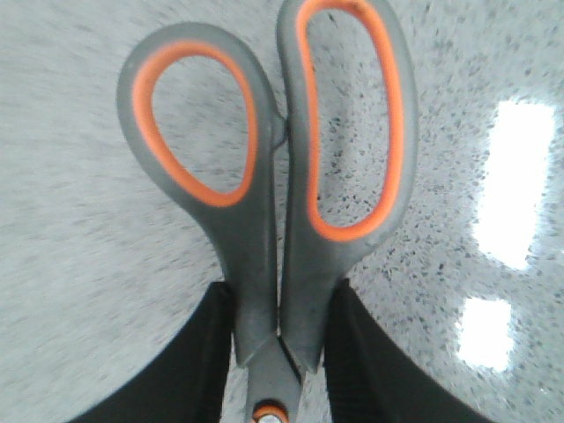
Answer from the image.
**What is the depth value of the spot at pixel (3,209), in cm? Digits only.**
25.8

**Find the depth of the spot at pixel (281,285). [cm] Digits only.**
11.7

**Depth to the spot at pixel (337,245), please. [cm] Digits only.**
11.2

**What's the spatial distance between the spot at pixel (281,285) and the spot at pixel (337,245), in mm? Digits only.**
19

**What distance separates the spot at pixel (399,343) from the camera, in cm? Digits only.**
21.0

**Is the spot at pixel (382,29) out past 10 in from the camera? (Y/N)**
N

